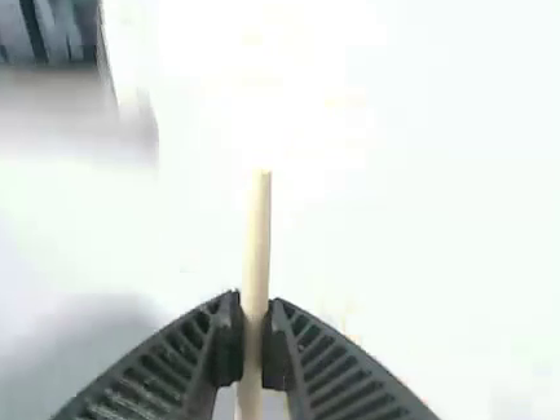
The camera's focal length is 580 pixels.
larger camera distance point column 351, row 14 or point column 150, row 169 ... point column 150, row 169
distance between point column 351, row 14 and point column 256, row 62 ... 0.118 metres
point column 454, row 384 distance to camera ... 0.559 metres
